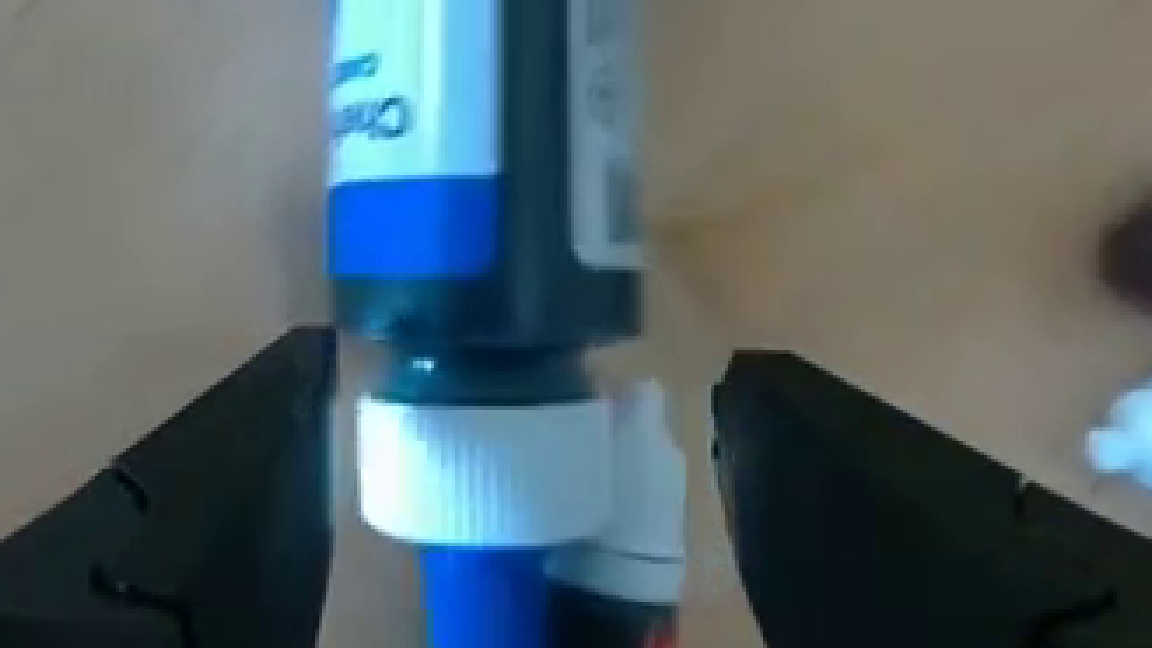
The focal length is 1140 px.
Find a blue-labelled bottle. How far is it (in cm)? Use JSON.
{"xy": [484, 250], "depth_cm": 11.1}
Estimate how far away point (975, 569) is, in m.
0.066
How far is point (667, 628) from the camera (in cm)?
13.0
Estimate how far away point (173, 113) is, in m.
0.136
